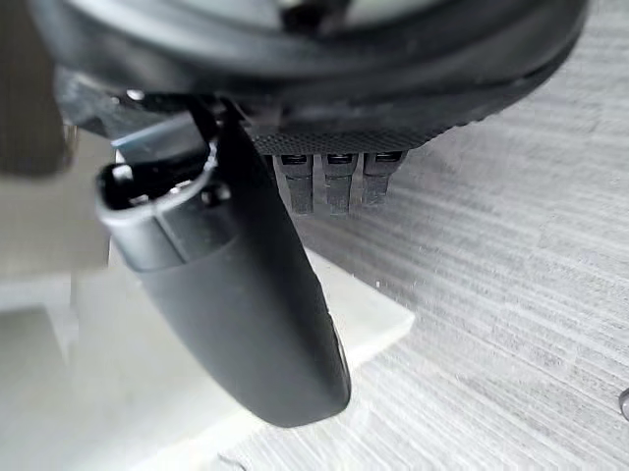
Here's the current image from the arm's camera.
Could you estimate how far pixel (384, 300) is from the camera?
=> about 72.1 centimeters
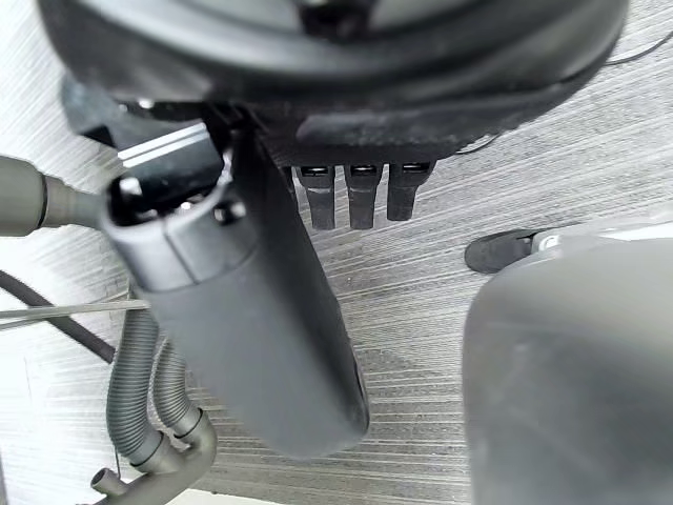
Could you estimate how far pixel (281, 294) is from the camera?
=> about 6.0 centimeters
